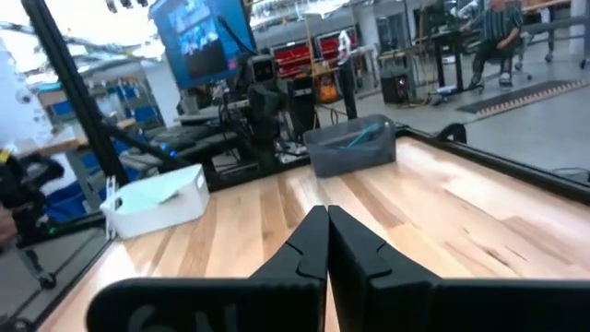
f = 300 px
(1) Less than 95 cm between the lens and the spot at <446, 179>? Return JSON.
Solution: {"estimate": true}
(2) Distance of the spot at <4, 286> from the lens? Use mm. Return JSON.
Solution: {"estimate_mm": 531}
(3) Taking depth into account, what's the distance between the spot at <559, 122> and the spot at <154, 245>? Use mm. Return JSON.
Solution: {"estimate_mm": 3595}
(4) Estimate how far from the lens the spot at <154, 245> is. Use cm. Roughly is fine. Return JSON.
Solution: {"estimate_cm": 54}
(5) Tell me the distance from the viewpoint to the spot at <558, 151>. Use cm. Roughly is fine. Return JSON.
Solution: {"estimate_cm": 231}
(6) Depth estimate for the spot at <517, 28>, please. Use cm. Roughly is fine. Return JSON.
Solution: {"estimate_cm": 384}
